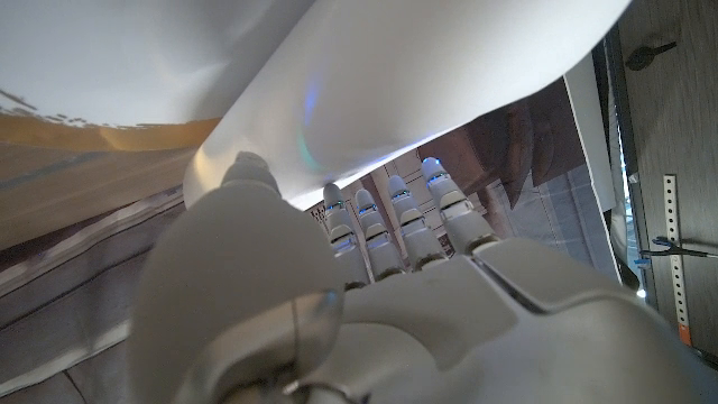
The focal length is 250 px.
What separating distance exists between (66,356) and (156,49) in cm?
69.5

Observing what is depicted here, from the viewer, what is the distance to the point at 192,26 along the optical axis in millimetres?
114

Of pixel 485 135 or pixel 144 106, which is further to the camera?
pixel 485 135

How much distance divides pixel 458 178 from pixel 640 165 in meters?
1.437

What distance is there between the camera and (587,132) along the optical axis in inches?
53.52

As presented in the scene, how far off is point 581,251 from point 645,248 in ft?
4.212

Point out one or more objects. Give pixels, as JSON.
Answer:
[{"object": "paper", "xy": [370, 79]}]

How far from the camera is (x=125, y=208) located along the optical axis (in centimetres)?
46.4

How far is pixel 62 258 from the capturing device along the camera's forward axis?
46.9cm

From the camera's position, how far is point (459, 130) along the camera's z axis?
53.5 cm

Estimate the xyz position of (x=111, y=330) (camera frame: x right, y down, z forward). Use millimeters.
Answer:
(-461, 210, 472)

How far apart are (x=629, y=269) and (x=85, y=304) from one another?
2.340 metres

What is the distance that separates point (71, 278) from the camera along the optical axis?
476 millimetres

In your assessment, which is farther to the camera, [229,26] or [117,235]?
[117,235]

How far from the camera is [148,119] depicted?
17.7cm

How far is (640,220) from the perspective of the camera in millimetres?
1349

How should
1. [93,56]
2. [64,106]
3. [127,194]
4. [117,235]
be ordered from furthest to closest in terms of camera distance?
[117,235]
[127,194]
[64,106]
[93,56]

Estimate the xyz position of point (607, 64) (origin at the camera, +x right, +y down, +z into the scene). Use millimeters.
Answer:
(1281, -677, 1267)
